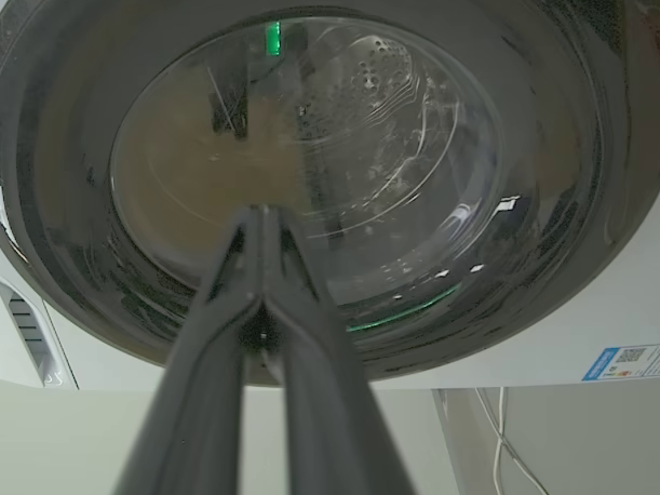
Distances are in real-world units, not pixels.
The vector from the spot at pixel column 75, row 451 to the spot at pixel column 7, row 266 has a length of one hundred one centimetres.
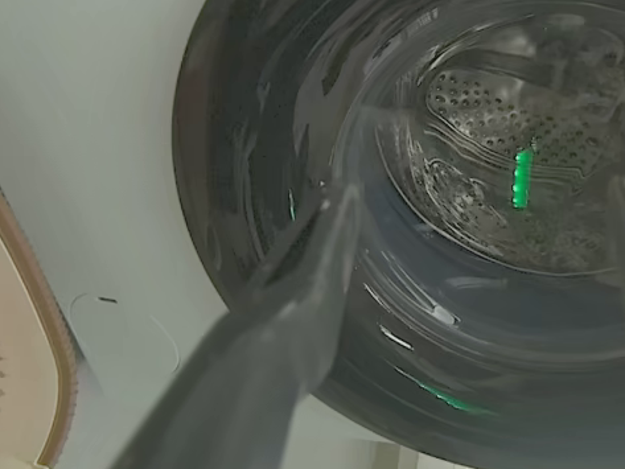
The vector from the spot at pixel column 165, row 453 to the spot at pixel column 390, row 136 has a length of forty-three centimetres.
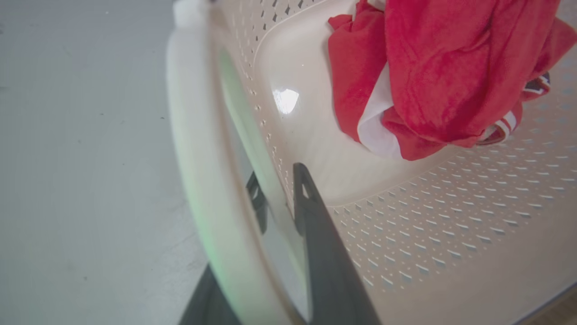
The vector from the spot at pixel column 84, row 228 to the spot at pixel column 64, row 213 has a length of two centimetres.
